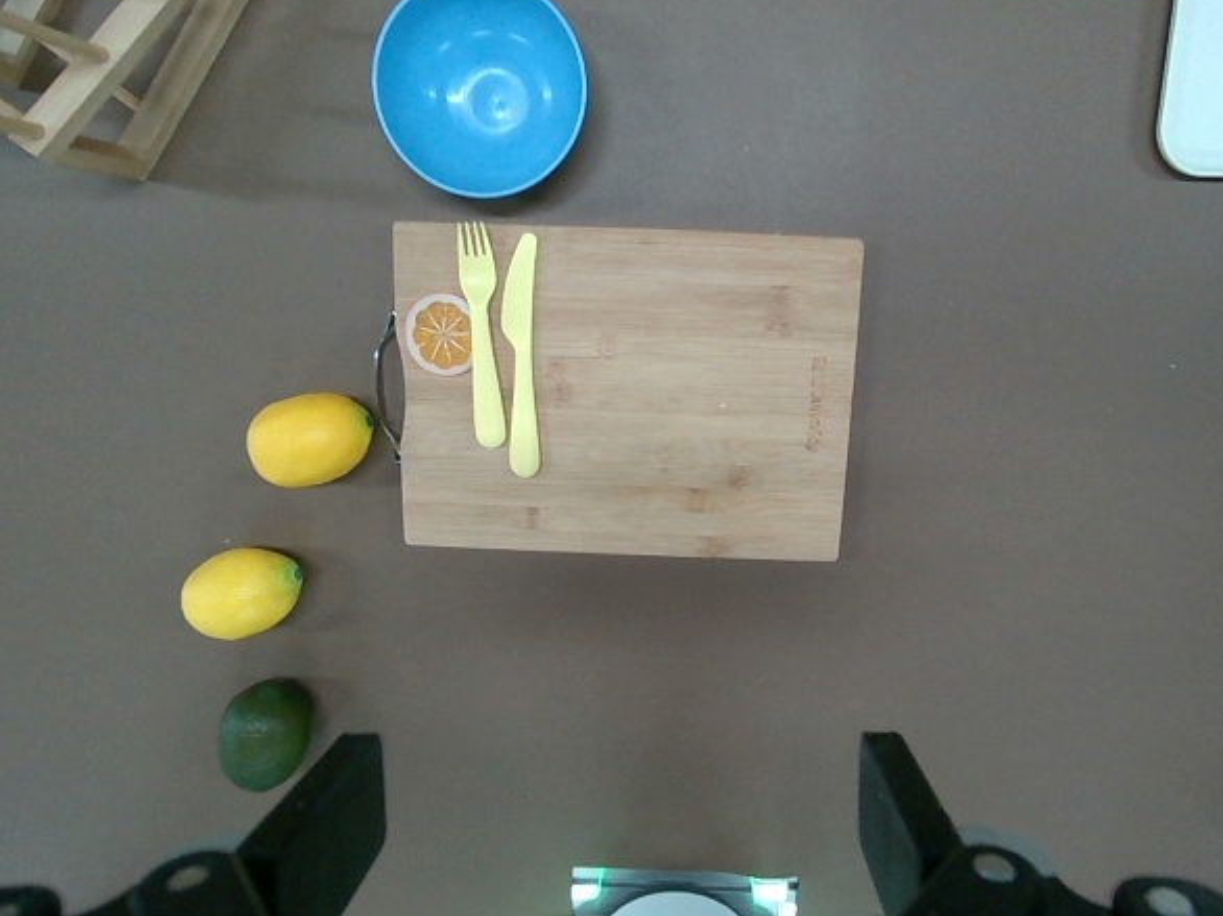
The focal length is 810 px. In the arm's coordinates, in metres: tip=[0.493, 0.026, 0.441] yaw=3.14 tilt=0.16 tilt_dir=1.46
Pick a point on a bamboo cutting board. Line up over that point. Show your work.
Bamboo cutting board: pixel (693, 351)
Spot straight below the gripper: (669, 382)
Gap right in the picture ≈ 0.018 m
Gap up in the picture ≈ 0.023 m
Picture right, in the arm's axes = (cos(yaw), sin(yaw)) = (cos(3.14), sin(3.14)) = (-1.000, 0.002)
Picture up, in the arm's axes = (-sin(yaw), cos(yaw)) = (-0.002, -1.000)
Move = gap right × picture right + gap up × picture up = 0.018 × (-1.000, 0.002) + 0.023 × (-0.002, -1.000) = (-0.018, -0.023) m
Target = tip + move = (0.493, 0.026) + (-0.018, -0.023) = (0.475, 0.003) m
Distance to move = √((-0.018)² + (-0.023)²) = 0.029 m
Lined up before the move (within 0.02 m)? 0.029 ≥ 0.02, so no
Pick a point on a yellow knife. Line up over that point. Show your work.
Yellow knife: pixel (516, 305)
Spot straight below the gripper: (669, 382)
Gap right in the picture ≈ -0.107 m
Gap up in the picture ≈ 0.059 m
Picture right, in the arm's axes = (cos(yaw), sin(yaw)) = (cos(3.14), sin(3.14)) = (-1.000, 0.002)
Picture up, in the arm's axes = (-sin(yaw), cos(yaw)) = (-0.002, -1.000)
Move = gap right × picture right + gap up × picture up = -0.107 × (-1.000, 0.002) + 0.059 × (-0.002, -1.000) = (0.107, -0.059) m
Target = tip + move = (0.493, 0.026) + (0.107, -0.059) = (0.600, -0.033) m
Distance to move = √(0.107² + (-0.059)²) = 0.122 m
Lined up before the move (within 0.02 m)? 0.122 ≥ 0.02, so no
